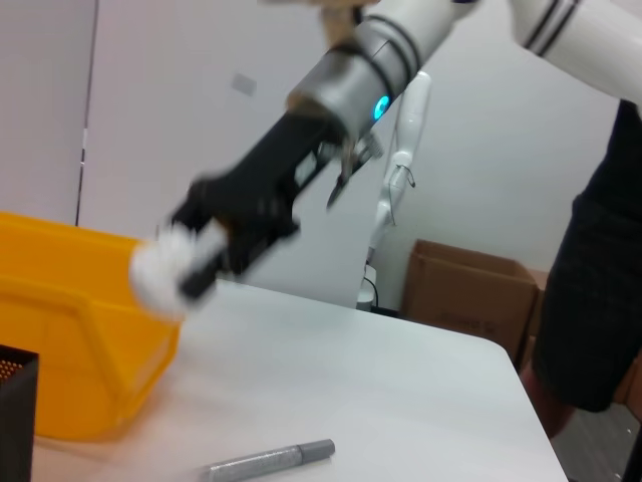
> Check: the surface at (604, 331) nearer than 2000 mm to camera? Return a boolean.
True
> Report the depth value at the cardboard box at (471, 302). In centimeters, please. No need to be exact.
246 cm
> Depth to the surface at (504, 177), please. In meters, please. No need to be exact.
2.65 m
